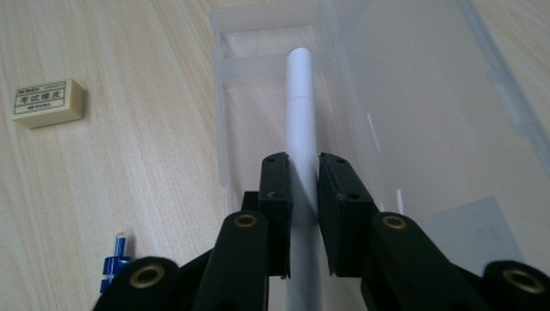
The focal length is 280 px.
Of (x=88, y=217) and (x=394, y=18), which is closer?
(x=88, y=217)

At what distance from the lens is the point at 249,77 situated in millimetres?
183

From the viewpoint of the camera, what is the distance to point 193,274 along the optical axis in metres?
0.062

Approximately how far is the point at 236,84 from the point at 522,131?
0.175 metres

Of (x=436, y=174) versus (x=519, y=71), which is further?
(x=519, y=71)

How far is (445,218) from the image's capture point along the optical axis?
149 millimetres

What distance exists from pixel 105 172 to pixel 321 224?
0.130 metres

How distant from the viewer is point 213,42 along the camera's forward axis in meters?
0.194

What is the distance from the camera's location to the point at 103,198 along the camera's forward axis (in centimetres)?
15.3

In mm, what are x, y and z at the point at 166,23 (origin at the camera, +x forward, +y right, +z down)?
(200, -77, -94)

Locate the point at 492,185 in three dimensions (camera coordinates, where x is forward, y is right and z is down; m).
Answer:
(0.156, 0.121, 0.017)

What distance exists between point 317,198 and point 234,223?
3.7 cm

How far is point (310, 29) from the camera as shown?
19.9cm

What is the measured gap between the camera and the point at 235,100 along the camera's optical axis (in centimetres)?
17.6

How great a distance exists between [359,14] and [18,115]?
22.5cm

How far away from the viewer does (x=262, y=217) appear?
0.070 m

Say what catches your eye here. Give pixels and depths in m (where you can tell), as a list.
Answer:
- white pen [301, 103]
- clear plastic case [415, 123]
- small beige eraser [49, 101]: 0.161 m
